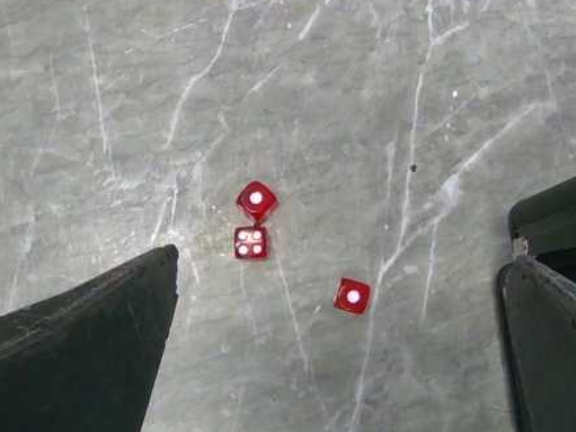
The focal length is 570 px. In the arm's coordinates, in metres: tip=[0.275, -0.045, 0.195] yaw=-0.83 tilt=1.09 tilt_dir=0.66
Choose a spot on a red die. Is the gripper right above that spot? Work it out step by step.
Red die: pixel (350, 301)
Going straight down, the gripper lands at: (304, 287)
Gap right in the image: about 0.026 m
Gap up in the image: about -0.007 m
Image right, in the arm's axes = (cos(yaw), sin(yaw)) = (cos(-0.83), sin(-0.83)) = (0.675, -0.738)
Image up, in the arm's axes = (-sin(yaw), cos(yaw)) = (0.738, 0.675)
Move = gap right * image right + gap up * image up = 0.026 * (0.675, -0.738) + (-0.007) * (0.738, 0.675) = (0.012, -0.024) m
Target = tip + move = (0.275, -0.045) + (0.012, -0.024) = (0.287, -0.069) m
Distance to move = sqrt(0.012^2 + (-0.024)^2) = 0.027 m
Lined up (within 0.02 m)? 0.027 >= 0.02, so no
